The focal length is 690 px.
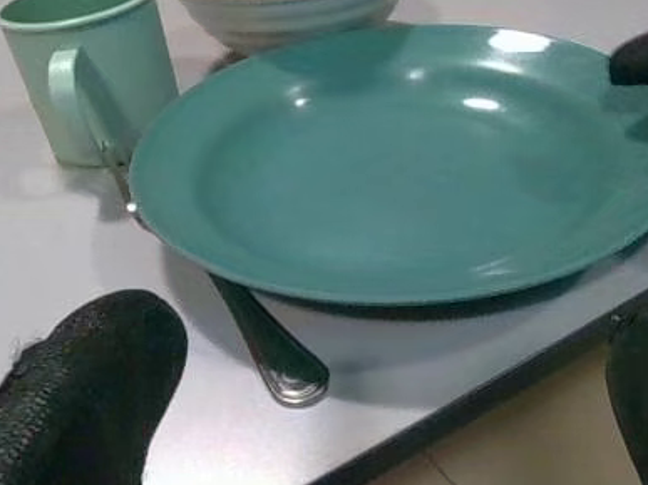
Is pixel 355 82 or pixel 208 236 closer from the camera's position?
pixel 208 236

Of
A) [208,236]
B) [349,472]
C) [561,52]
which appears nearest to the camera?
[349,472]

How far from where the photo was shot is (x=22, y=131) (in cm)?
40.6

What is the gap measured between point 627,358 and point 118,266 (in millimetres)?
237

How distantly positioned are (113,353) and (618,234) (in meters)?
0.20

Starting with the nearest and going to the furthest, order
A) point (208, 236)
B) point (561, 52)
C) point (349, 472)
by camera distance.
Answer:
point (349, 472), point (208, 236), point (561, 52)

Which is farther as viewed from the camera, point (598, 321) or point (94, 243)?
point (94, 243)

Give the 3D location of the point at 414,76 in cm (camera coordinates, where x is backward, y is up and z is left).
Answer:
(-37.2, 9.0, -4.9)

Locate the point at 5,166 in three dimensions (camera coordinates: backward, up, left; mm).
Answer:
(-375, 41, 174)

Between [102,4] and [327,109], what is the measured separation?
0.14 meters

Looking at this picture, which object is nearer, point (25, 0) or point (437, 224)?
point (437, 224)

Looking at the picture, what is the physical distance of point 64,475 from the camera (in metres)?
0.06

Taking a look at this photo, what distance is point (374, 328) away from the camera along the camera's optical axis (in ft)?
0.80

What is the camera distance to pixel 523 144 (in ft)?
1.06

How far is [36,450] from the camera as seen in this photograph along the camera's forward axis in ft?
0.20

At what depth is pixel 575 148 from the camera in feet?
1.00

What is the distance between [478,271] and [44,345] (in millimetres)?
193

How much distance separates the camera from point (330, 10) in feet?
1.22

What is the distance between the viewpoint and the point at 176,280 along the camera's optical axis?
278mm

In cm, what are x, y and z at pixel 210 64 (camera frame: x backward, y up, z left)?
(-45.8, 11.8, 7.6)

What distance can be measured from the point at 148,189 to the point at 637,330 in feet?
0.72

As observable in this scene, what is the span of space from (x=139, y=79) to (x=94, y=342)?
11.30 inches

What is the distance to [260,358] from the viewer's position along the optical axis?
0.23 m
